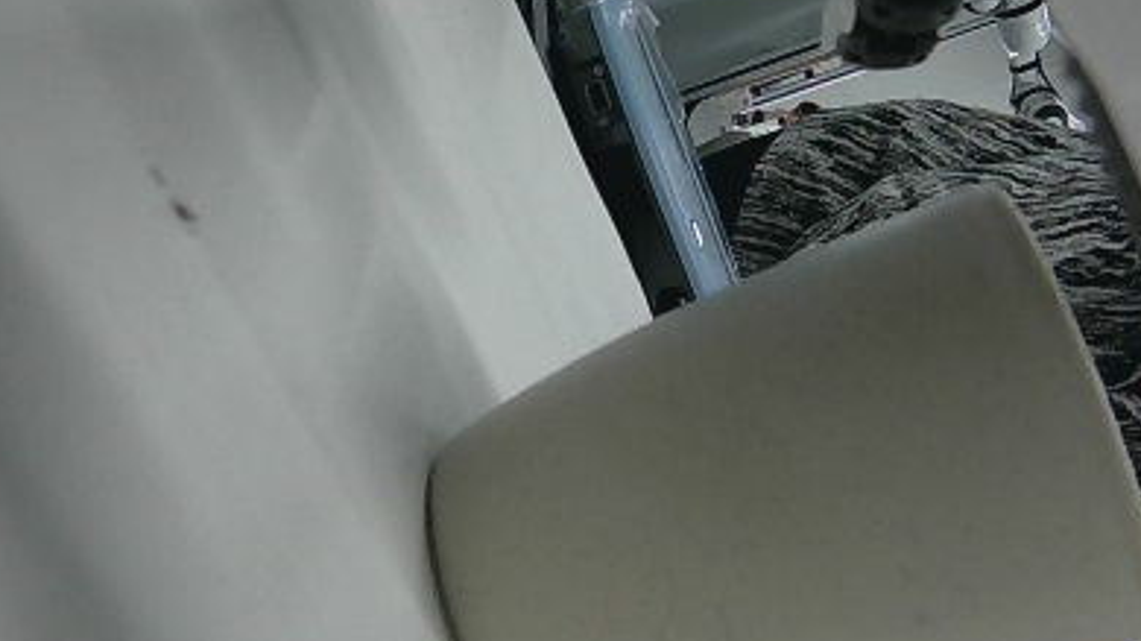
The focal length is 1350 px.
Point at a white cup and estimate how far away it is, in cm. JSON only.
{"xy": [832, 487], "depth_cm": 19.7}
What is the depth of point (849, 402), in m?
0.198
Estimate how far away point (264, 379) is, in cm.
18.3
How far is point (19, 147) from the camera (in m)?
0.144
